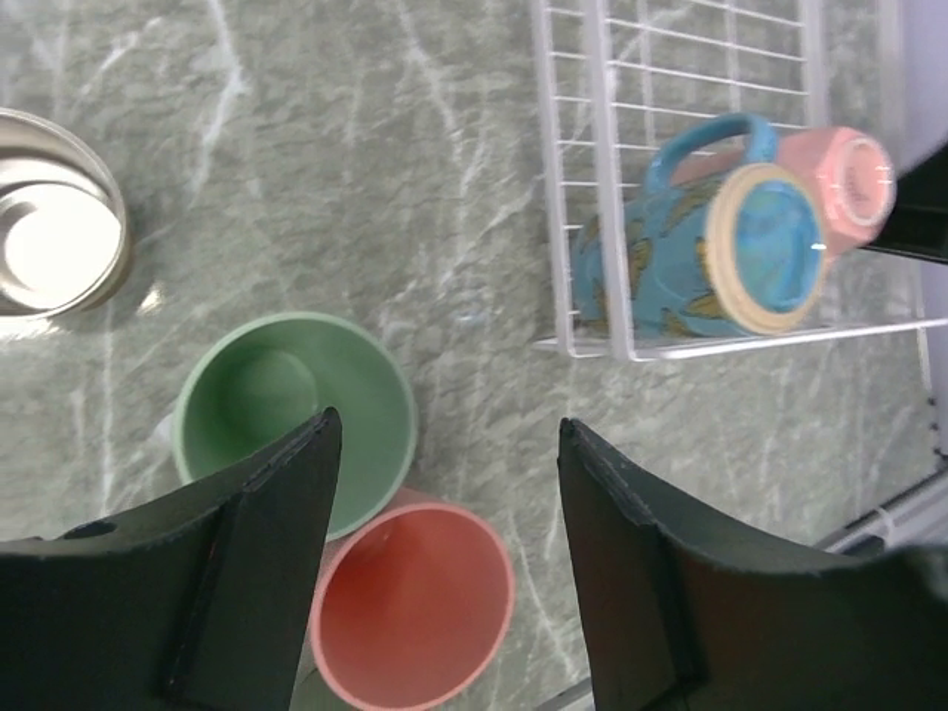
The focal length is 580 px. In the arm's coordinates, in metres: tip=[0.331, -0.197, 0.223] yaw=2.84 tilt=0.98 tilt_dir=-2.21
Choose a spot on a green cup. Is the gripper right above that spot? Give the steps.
Green cup: at (288, 366)
Spot straight below the gripper: (304, 395)
Gap right in the picture: about -0.009 m
Gap up in the picture: about 0.017 m
Picture right, in the arm's axes = (cos(yaw), sin(yaw)) = (cos(2.84), sin(2.84)) = (-0.955, 0.297)
Picture up, in the arm's axes = (-sin(yaw), cos(yaw)) = (-0.297, -0.955)
Move = gap right * picture right + gap up * picture up = -0.009 * (-0.955, 0.297) + 0.017 * (-0.297, -0.955) = (0.004, -0.019) m
Target = tip + move = (0.331, -0.197) + (0.004, -0.019) = (0.335, -0.216) m
Distance to move = sqrt(0.004^2 + (-0.019)^2) = 0.019 m
Lined up (within 0.02 m)? 0.019 < 0.02, so yes
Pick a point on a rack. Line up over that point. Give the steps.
Rack: at (627, 80)
Spot straight below the gripper: (304, 395)
Gap right in the picture: about 0.230 m
Gap up in the picture: about 0.237 m
Picture right, in the arm's axes = (cos(yaw), sin(yaw)) = (cos(2.84), sin(2.84)) = (-0.955, 0.297)
Picture up, in the arm's axes = (-sin(yaw), cos(yaw)) = (-0.297, -0.955)
Move = gap right * picture right + gap up * picture up = 0.230 * (-0.955, 0.297) + 0.237 * (-0.297, -0.955) = (-0.290, -0.158) m
Target = tip + move = (0.331, -0.197) + (-0.290, -0.158) = (0.041, -0.355) m
Distance to move = sqrt((-0.290)^2 + (-0.158)^2) = 0.330 m
Lined up to begin with (within 0.02 m)? 0.330 >= 0.02, so no
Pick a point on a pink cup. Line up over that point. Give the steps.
Pink cup: at (845, 166)
Spot straight below the gripper: (304, 395)
Gap right in the picture: about 0.247 m
Gap up in the picture: about 0.126 m
Picture right, in the arm's axes = (cos(yaw), sin(yaw)) = (cos(2.84), sin(2.84)) = (-0.955, 0.297)
Picture up, in the arm's axes = (-sin(yaw), cos(yaw)) = (-0.297, -0.955)
Move = gap right * picture right + gap up * picture up = 0.247 * (-0.955, 0.297) + 0.126 * (-0.297, -0.955) = (-0.273, -0.047) m
Target = tip + move = (0.331, -0.197) + (-0.273, -0.047) = (0.058, -0.244) m
Distance to move = sqrt((-0.273)^2 + (-0.047)^2) = 0.277 m
Lined up to begin with (within 0.02 m)? 0.277 >= 0.02, so no
